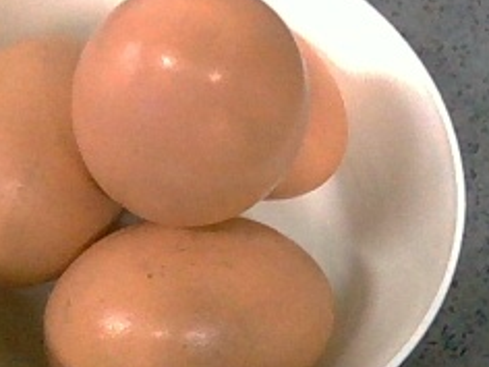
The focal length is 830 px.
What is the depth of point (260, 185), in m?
0.142
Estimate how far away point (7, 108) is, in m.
0.161
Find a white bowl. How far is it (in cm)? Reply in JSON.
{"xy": [382, 227], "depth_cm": 18.2}
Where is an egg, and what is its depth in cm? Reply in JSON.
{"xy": [179, 328], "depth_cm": 14.2}
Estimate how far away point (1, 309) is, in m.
0.158
